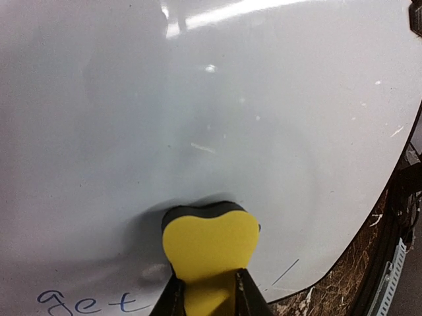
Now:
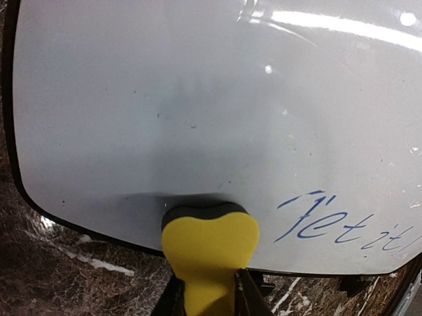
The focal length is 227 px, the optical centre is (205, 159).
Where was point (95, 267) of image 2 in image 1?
out of view
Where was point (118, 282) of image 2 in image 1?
out of view
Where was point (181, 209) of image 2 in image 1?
on the gripper
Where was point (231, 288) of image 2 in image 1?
on the gripper
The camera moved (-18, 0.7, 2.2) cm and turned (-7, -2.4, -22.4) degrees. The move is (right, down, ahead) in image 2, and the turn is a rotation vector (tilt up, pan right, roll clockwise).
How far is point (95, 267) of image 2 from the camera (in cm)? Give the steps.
In image 1: out of view, so can't triangulate
Depth ≈ 13.0 cm
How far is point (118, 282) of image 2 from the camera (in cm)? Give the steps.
In image 1: out of view, so can't triangulate
Depth ≈ 13.4 cm
